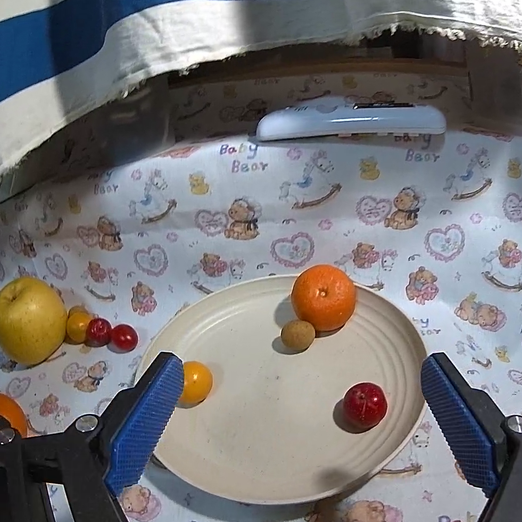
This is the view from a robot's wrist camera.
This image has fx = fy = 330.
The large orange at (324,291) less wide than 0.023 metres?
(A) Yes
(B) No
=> (B)
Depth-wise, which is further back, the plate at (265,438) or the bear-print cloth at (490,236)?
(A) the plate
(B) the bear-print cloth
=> (B)
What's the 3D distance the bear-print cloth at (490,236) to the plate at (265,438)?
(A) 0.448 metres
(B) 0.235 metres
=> (B)
